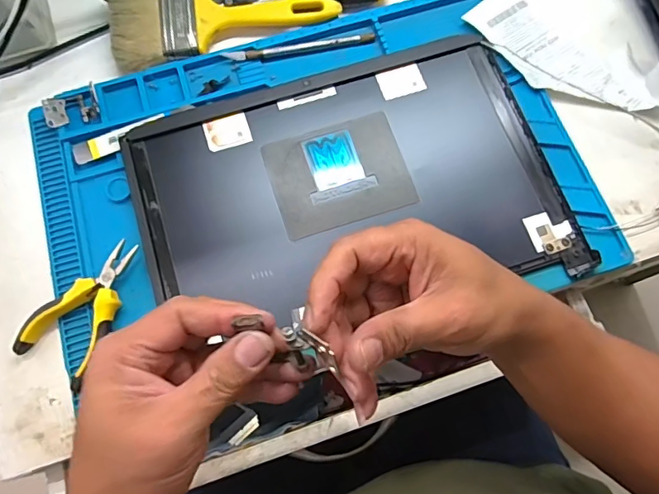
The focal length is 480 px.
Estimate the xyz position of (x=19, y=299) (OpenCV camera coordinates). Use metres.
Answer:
(-0.269, 0.045, 0.418)

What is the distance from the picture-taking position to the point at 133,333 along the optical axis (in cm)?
25.5

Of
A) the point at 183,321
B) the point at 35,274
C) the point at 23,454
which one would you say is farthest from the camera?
the point at 35,274

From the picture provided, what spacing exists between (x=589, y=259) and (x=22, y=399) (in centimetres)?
48.0

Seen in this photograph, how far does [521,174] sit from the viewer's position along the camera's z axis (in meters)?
0.43

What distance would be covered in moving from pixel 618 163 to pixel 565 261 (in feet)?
0.38

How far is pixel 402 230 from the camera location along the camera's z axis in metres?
0.27

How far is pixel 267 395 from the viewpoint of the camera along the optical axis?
27.9 centimetres

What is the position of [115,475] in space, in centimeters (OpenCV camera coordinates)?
(-10.3, 11.0, 23.1)

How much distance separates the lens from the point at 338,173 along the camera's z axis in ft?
1.42

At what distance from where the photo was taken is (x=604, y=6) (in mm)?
501

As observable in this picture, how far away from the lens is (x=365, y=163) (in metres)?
0.44

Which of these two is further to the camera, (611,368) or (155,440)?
(611,368)

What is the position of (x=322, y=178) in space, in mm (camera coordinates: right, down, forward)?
(-6, -62, 432)

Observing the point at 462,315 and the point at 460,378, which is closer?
the point at 462,315

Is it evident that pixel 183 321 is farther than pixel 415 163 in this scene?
No

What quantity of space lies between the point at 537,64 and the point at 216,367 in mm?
414

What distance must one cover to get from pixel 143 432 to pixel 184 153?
273mm

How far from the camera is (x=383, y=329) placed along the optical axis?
24.5 centimetres

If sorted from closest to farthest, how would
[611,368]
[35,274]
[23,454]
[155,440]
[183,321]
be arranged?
[155,440]
[183,321]
[611,368]
[23,454]
[35,274]

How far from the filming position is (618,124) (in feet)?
1.48

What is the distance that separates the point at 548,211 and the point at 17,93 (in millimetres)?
519

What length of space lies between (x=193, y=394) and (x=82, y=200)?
0.27m
